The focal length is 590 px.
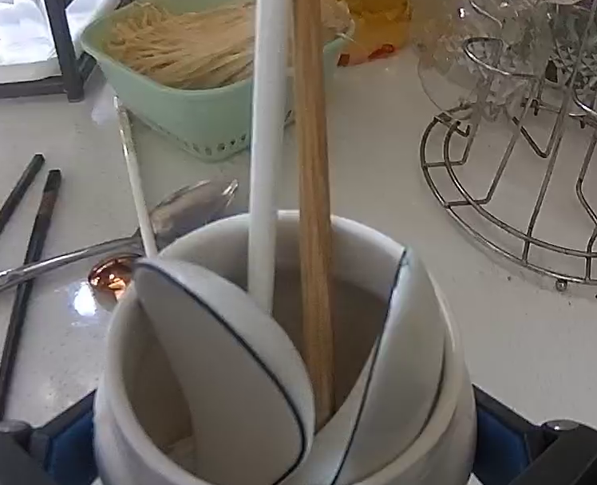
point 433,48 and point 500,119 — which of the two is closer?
point 500,119

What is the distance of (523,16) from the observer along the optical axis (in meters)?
0.28

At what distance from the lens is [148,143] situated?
351 mm

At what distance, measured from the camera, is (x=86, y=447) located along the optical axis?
0.10 meters

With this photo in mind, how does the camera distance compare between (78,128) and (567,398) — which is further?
(78,128)

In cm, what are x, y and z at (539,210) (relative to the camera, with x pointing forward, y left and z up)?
(30.2, -13.1, 1.8)

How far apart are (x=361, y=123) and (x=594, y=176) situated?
15.1 cm

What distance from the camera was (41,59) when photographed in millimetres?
415

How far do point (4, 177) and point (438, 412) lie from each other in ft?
1.06

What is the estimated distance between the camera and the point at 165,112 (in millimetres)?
300

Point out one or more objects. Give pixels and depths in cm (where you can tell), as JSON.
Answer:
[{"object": "wooden chopstick", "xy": [314, 208], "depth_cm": 10.6}, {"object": "chrome wire rack", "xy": [553, 192]}]

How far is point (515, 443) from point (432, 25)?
38.7 centimetres

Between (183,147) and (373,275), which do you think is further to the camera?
(183,147)

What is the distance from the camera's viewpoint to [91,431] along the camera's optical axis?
0.336 ft

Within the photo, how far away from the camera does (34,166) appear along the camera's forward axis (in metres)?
0.33

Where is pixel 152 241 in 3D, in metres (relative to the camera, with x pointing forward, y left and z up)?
(0.287, 0.072, 0.001)

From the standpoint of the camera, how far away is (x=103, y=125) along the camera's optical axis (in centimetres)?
36.7

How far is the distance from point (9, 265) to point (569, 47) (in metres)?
0.32
